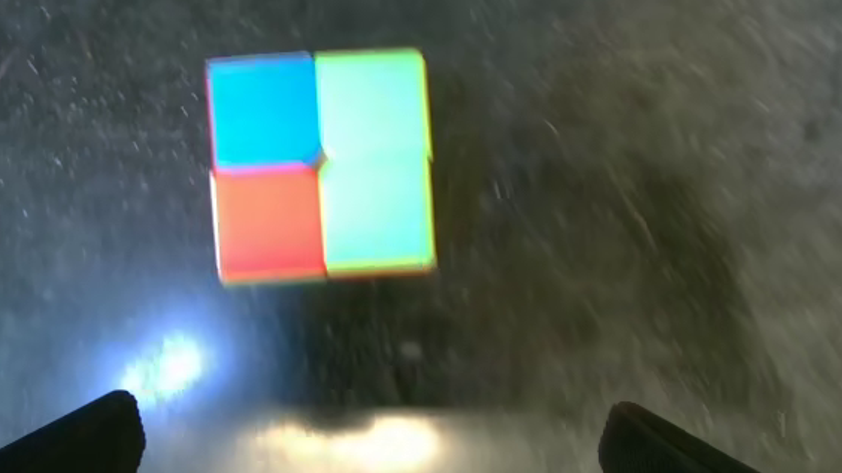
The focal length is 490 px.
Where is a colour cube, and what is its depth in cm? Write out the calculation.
Pixel: (320, 120)
Opposite edges: (313, 54), (329, 275)
Apparent size = sqrt((329 - 313)^2 + (275 - 54)^2) = 222 px
True size: about 5.0 cm
Depth = focal length * true size / apparent size = 490 * 5.0 / 222 = 11.0 cm
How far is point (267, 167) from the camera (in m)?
0.111
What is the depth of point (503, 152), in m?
0.162
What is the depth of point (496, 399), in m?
0.162
